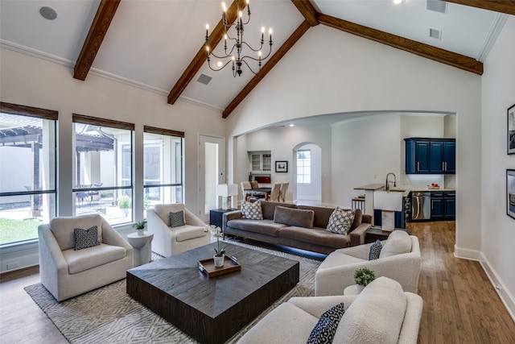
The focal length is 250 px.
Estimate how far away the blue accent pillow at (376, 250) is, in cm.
265.2
